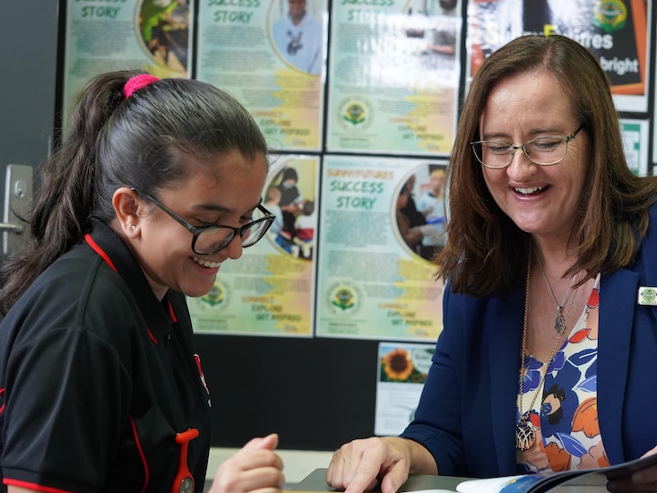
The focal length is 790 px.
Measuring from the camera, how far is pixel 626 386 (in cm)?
134

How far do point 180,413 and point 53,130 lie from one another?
66.6 inches

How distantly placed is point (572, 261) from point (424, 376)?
1.22 m

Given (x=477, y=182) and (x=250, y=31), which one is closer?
(x=477, y=182)

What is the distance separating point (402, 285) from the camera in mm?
2696

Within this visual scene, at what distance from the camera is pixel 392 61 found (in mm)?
2674

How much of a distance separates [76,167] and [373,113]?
62.9 inches

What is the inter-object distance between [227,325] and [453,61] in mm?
1192

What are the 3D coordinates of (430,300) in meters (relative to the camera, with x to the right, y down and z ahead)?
(0.35, 0.19, 2.70)

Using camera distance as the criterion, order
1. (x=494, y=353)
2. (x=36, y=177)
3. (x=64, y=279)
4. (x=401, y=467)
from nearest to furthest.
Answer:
(x=64, y=279)
(x=401, y=467)
(x=494, y=353)
(x=36, y=177)

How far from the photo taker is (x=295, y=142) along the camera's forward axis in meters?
2.71

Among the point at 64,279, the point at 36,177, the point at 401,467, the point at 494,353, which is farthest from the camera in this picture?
the point at 36,177

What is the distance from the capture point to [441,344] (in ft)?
5.23

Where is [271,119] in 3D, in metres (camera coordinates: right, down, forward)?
(-0.20, -0.44, 2.71)

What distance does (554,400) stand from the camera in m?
1.41

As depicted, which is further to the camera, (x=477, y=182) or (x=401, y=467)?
(x=477, y=182)

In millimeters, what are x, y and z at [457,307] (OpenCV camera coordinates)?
(264, 124, 1602)

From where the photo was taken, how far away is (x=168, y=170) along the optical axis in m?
1.13

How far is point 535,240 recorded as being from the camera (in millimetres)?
1628

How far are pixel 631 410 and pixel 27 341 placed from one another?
38.0 inches

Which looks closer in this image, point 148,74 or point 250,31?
point 148,74

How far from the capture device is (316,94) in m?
2.70

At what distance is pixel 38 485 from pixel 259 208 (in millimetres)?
549
